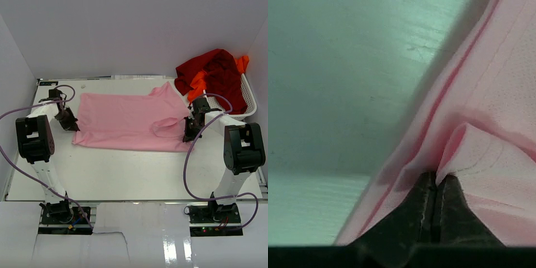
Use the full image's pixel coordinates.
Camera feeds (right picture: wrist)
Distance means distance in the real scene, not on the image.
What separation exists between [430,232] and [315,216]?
76mm

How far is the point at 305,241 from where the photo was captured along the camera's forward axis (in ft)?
0.534

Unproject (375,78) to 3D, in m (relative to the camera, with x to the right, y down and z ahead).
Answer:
(-0.008, -0.017, 0.121)

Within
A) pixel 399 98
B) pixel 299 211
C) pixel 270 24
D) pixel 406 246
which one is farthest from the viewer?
pixel 299 211

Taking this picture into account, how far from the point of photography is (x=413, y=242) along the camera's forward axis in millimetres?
83

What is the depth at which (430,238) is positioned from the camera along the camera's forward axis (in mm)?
88

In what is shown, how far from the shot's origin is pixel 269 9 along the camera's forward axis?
10.3 cm

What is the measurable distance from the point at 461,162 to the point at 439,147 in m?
0.011

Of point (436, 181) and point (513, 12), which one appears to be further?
point (436, 181)

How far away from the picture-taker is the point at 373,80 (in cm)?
12.1

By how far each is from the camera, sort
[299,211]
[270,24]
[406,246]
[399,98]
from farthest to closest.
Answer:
[299,211] → [399,98] → [270,24] → [406,246]

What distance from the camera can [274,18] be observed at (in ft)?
0.342

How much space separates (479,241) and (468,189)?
3.00 inches

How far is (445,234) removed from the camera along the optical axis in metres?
0.086

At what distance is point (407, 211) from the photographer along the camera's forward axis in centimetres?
10.4

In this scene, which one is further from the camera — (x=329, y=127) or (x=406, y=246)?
(x=329, y=127)

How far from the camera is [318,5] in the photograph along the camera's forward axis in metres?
0.104

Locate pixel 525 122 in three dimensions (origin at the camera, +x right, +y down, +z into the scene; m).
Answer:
(0.048, -0.005, 0.144)

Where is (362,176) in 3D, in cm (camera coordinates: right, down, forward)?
(-1.4, 1.6, 14.5)

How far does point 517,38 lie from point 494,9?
14mm

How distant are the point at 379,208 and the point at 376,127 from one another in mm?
41

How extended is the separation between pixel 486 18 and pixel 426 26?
0.019 m
